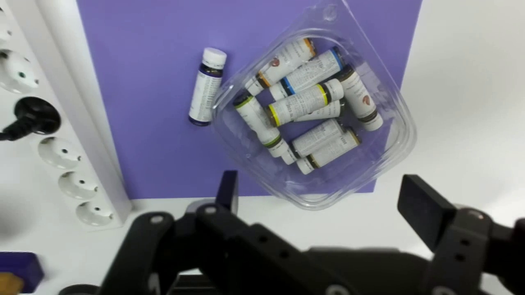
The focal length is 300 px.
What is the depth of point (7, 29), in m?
0.257
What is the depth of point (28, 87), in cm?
28.0
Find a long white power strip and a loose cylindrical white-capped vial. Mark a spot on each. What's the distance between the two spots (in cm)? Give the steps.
Long white power strip: pixel (70, 132), depth: about 29.7 cm
Loose cylindrical white-capped vial: pixel (206, 92), depth: about 29.8 cm
Difference across the image: about 13.9 cm
Depth difference = 29.8 - 29.7 = 0.1 cm
Distance = sqrt(difference across the image^2 + depth difference^2) = sqrt(13.9^2 + 0.1^2) = 13.9 cm
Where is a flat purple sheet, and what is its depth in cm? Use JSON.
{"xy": [147, 135], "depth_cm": 34.6}
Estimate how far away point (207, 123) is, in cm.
32.1
